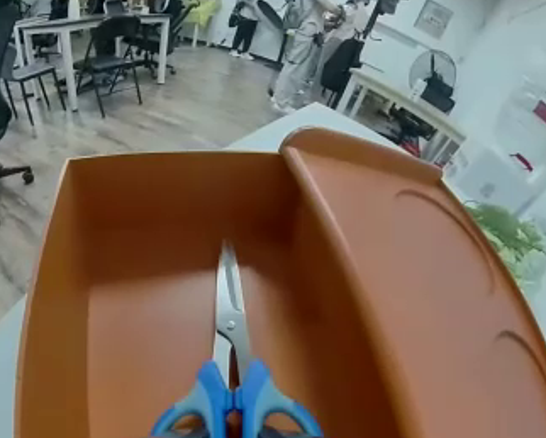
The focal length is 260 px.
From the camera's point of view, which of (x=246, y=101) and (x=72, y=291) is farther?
(x=246, y=101)

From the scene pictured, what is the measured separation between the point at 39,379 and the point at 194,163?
12.4 centimetres

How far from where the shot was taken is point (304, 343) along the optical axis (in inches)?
5.03

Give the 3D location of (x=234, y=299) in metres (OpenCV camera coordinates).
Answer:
(-0.021, 0.044, 0.137)

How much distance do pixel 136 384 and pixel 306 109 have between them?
0.502m

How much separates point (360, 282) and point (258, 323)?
67 mm

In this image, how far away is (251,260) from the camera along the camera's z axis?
162mm

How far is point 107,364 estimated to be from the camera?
0.096m

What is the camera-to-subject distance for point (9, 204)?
95.7 centimetres

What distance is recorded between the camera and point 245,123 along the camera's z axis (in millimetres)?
2341

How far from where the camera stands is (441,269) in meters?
0.123

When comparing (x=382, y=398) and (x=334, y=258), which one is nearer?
(x=382, y=398)

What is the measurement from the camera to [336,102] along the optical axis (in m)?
2.601

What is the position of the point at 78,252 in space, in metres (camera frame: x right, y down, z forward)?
(-0.104, 0.012, 0.116)

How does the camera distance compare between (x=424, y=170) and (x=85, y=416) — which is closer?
(x=85, y=416)

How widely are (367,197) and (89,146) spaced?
1.857 meters

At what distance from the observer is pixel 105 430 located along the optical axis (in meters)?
0.074

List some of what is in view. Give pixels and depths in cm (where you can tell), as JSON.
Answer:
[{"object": "orange container", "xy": [102, 292], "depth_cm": 12.1}, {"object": "scissors", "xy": [229, 377]}]
